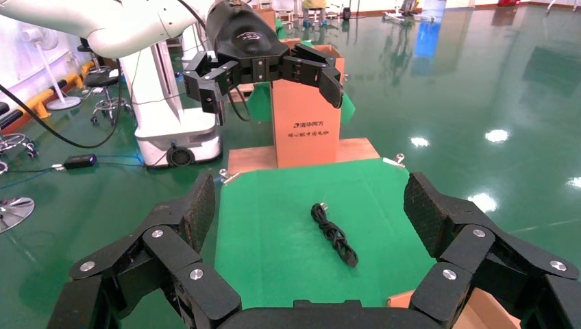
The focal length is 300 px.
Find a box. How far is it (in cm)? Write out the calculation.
Position in the image: (305, 116)
Edge pixels: (274, 124), (340, 119)
Span in the image = √((340 − 274)² + (124 − 119)²) = 66 px
True span ≈ 41.4 cm
Depth = focal length × true span ÷ span in the image = 300 × 41.4 ÷ 66 = 188.2 cm
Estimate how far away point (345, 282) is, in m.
0.633
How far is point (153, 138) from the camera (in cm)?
218.7
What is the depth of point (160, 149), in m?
2.288
